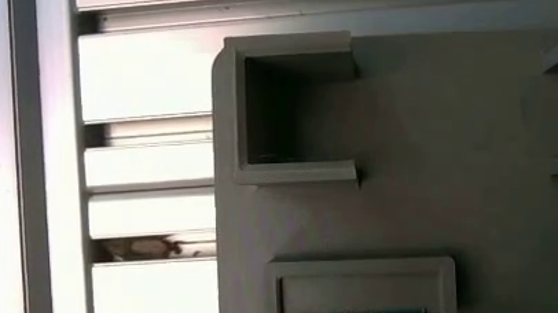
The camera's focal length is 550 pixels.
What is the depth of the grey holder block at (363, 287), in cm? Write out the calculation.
Actual size ~ 5.5 cm
Opposite edges: (276, 290), (456, 285)
Size in the image = sqrt((456 - 276)**2 + (290 - 285)**2) = 180 px
Distance from the camera = focal length * actual size / size in the image = 550 * 5.5 / 180 = 16.8 cm
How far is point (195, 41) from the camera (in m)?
0.187
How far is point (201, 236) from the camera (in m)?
0.187
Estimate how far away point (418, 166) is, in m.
0.175
